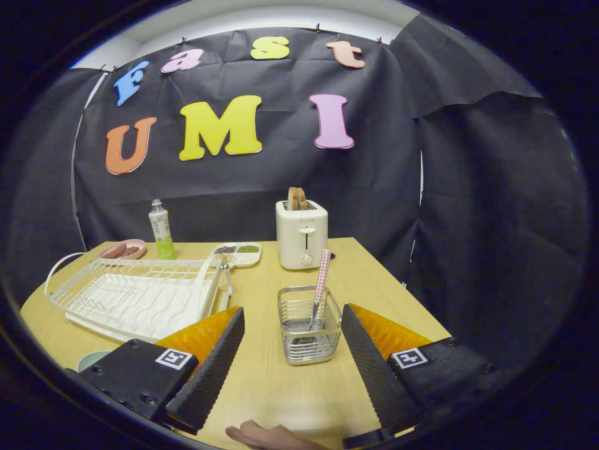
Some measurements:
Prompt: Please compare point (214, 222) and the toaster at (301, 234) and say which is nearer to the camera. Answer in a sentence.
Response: For point (214, 222) versus the toaster at (301, 234), closer to the camera is the toaster at (301, 234).

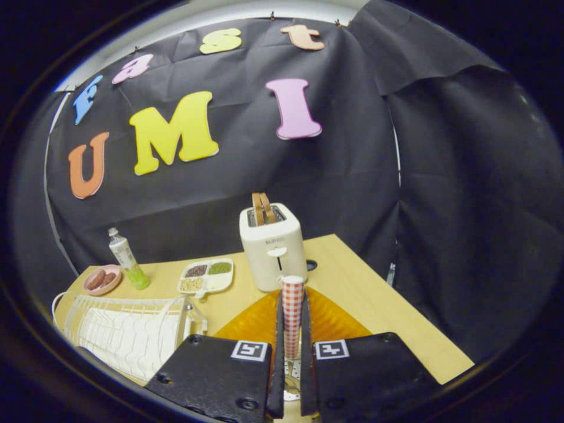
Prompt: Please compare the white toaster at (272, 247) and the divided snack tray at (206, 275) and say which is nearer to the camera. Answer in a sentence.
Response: For the white toaster at (272, 247) versus the divided snack tray at (206, 275), closer to the camera is the white toaster.

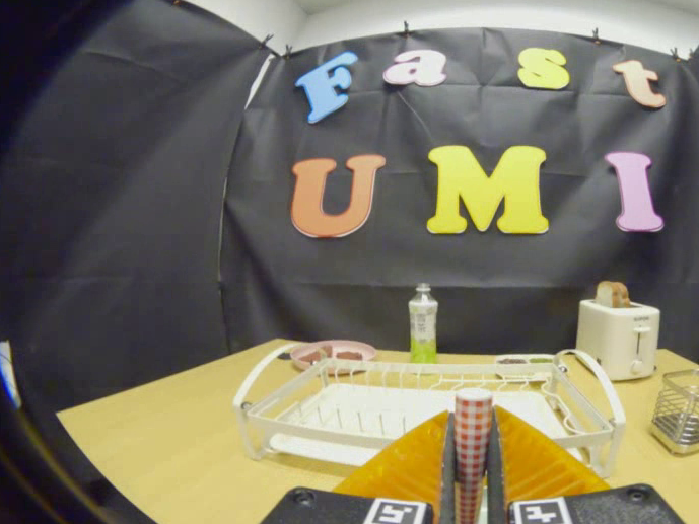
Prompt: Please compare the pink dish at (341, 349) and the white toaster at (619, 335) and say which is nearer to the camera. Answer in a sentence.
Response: For the pink dish at (341, 349) versus the white toaster at (619, 335), closer to the camera is the white toaster.

